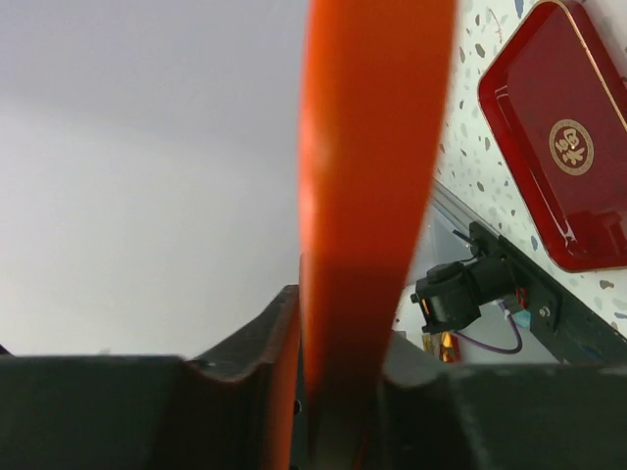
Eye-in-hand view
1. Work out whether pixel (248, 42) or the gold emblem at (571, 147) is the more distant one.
Pixel (248, 42).
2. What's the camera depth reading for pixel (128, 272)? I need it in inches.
Around 30.1 inches.
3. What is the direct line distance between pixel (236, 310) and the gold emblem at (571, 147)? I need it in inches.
Around 28.2 inches.
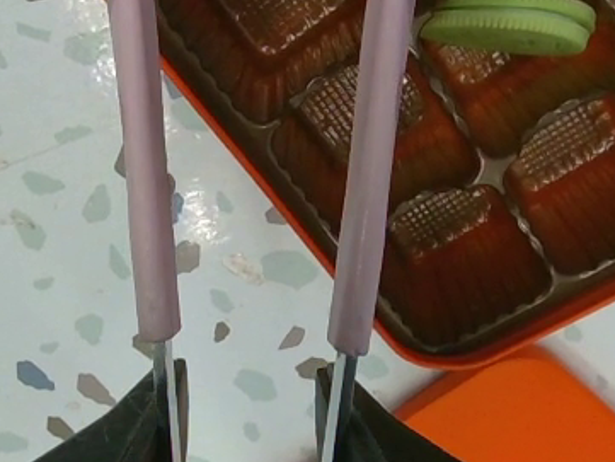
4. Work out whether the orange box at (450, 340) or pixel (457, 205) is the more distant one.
Pixel (457, 205).
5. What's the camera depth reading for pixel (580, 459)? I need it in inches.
Around 11.4 inches.
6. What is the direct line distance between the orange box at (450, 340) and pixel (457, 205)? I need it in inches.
Around 2.1 inches.
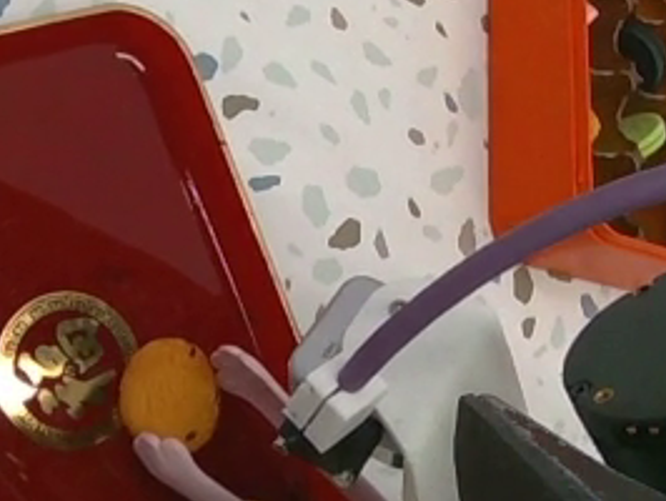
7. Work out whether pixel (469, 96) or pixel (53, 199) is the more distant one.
Pixel (469, 96).
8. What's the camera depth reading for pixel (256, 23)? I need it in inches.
Around 16.6 inches.
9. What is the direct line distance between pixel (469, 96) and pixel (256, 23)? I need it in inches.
Around 5.0 inches.
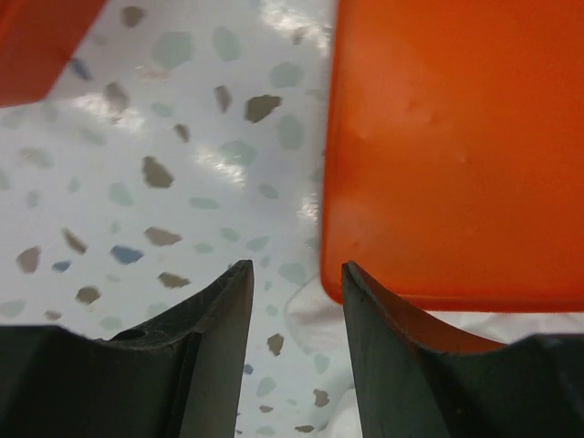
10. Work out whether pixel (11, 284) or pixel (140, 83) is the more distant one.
Pixel (11, 284).
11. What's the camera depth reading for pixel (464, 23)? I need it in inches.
Around 6.6 inches.
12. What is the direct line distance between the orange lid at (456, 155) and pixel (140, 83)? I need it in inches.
Around 6.7 inches.
